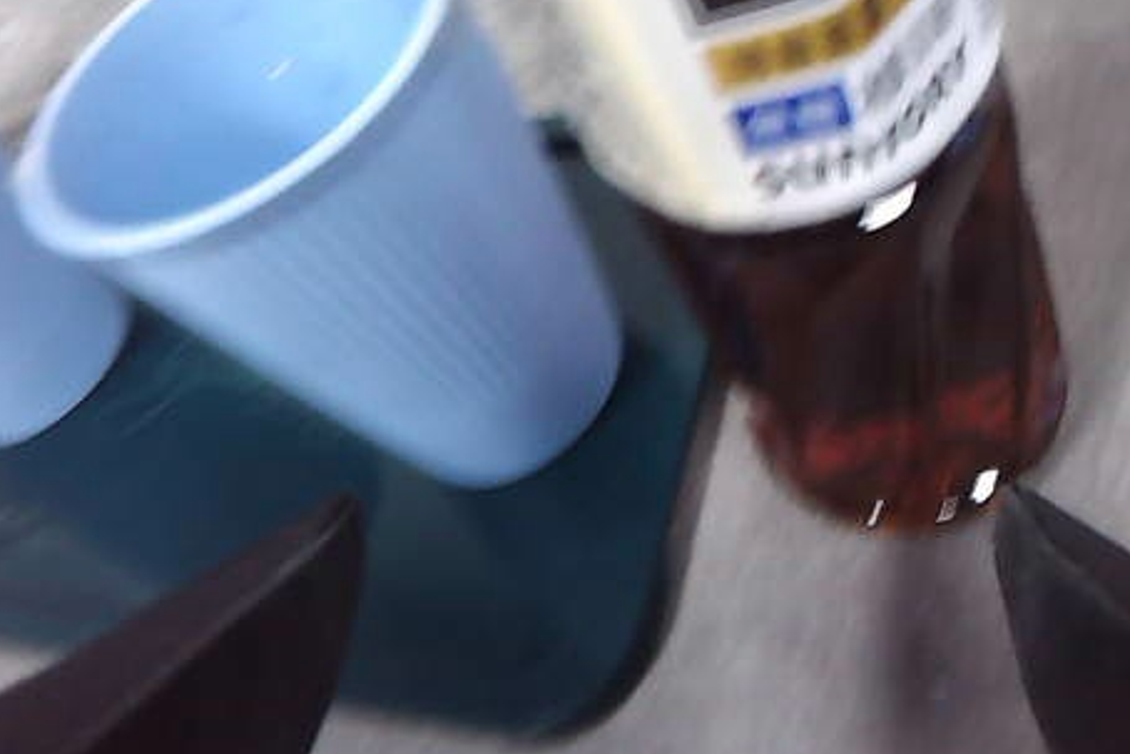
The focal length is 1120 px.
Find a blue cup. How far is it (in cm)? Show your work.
Location: (240, 88)
Opposite edges: (127, 7), (610, 301)
Size in pixels = √((610 − 127)² + (301 − 7)²) = 565 px
Actual size ≈ 11.2 cm
Depth = focal length × actual size / size in pixels = 1120 × 11.2 / 565 = 22.2 cm
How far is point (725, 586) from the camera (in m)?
0.223
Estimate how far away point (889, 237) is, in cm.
14.6
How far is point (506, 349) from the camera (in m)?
0.220
